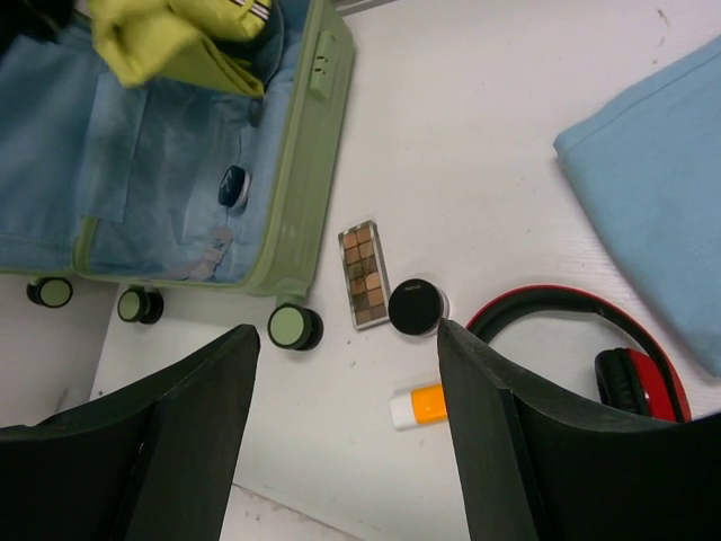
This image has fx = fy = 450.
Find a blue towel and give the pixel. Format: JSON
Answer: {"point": [665, 192]}
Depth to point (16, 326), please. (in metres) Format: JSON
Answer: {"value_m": 0.757}
